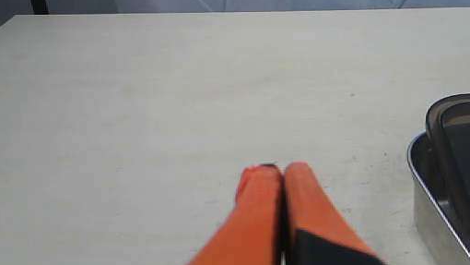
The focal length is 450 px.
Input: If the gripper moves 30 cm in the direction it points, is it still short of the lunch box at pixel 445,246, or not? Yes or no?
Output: no
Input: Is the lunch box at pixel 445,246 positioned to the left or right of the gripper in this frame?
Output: right
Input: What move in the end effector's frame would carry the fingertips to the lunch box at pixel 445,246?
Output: right by 10.1 cm, down by 12.3 cm, forward by 12.6 cm
